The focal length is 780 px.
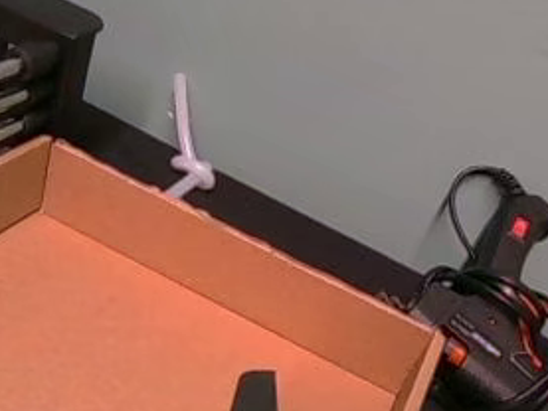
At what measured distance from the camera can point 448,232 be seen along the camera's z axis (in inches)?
16.76

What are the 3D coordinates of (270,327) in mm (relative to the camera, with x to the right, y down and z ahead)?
(-1, 55, 361)

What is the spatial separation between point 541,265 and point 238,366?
0.587ft

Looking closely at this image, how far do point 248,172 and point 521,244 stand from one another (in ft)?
0.55

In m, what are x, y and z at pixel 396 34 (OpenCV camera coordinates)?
(0.063, -0.088, 0.394)

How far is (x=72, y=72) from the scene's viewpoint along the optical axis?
36.3cm

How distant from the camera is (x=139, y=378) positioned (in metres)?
0.32

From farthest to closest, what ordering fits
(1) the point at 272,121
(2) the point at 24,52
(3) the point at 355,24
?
(1) the point at 272,121 > (3) the point at 355,24 > (2) the point at 24,52

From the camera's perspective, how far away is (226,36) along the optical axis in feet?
1.43

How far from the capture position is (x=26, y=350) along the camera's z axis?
320mm

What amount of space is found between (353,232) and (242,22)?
0.13 m

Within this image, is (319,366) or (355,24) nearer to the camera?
(319,366)

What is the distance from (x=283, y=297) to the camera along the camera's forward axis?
1.155 feet

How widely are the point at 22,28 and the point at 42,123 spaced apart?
0.04 m

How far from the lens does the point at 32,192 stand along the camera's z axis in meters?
0.38

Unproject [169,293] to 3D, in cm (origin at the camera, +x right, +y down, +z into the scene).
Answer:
(-4.6, 3.9, 36.6)

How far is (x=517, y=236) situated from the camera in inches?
14.93

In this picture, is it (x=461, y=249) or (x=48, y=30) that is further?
(x=461, y=249)

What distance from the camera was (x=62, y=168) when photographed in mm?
374

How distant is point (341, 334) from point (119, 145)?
7.43 inches

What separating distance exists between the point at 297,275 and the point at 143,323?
0.07 meters

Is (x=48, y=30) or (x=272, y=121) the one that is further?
(x=272, y=121)

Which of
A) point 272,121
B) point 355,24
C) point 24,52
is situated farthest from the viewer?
point 272,121
